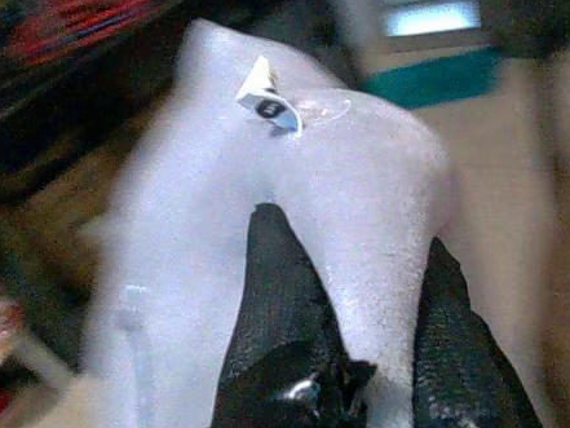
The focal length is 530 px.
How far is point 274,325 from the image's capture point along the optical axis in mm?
62

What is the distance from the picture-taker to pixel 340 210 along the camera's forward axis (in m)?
0.069

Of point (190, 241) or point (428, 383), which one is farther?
point (190, 241)

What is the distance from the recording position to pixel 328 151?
0.255 feet

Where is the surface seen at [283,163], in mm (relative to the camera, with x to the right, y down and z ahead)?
(0, -8, 85)

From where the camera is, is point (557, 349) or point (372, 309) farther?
point (557, 349)

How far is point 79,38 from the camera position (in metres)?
1.123

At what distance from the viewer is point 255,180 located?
99 mm

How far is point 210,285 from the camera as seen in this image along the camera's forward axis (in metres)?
0.118

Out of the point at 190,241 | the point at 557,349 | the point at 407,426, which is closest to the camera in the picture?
the point at 407,426

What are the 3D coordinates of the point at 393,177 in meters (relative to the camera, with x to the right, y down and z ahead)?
(0.015, -0.005, 0.072)

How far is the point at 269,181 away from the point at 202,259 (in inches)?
1.45

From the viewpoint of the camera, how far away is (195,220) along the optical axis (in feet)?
0.396

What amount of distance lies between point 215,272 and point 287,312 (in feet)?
0.190

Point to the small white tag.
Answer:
(266, 100)

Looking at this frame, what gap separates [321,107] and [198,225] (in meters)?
0.046

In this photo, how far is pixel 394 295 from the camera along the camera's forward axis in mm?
62
